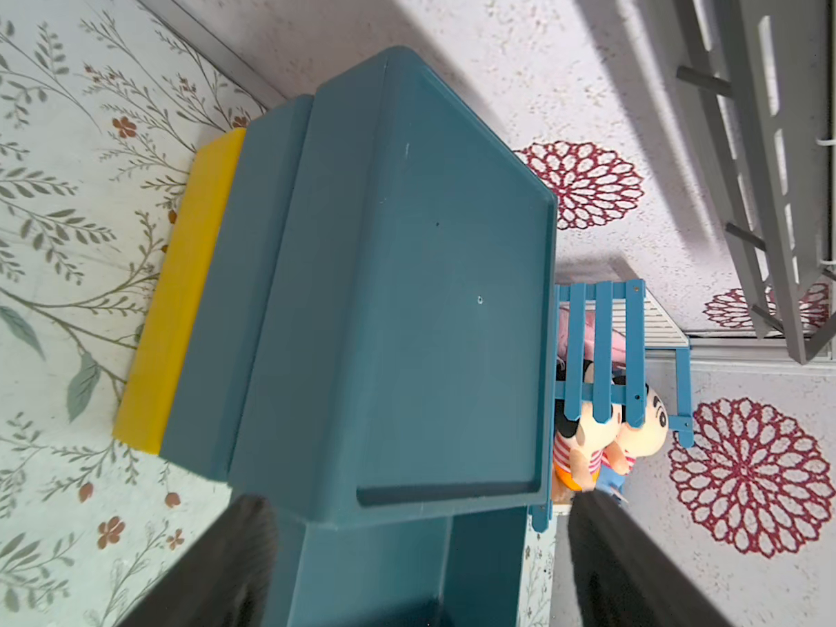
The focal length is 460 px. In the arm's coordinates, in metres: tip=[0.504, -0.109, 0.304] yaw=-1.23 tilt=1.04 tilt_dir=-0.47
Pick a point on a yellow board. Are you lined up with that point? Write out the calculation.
Yellow board: pixel (165, 339)
Going straight down, the gripper lands at: (434, 515)
Gap right in the picture ≈ 0.040 m, after correcting for the viewing angle (in raw pixels, the point is left of the landing spot)
Gap up in the picture ≈ 0.032 m
Picture right, in the arm's axes = (cos(yaw), sin(yaw)) = (cos(-1.23), sin(-1.23)) = (0.334, -0.942)
Picture up, in the arm's axes = (-sin(yaw), cos(yaw)) = (0.942, 0.334)
Move = gap right · picture right + gap up · picture up = 0.040 · (0.334, -0.942) + 0.032 · (0.942, 0.334) = (0.044, -0.027) m
New position = tip + move = (0.504, -0.109) + (0.044, -0.027) = (0.548, -0.136) m
Length of the move = √(0.044² + (-0.027)²) = 0.052 m
Lined up (within 0.02 m)? 0.052 ≥ 0.02, so no
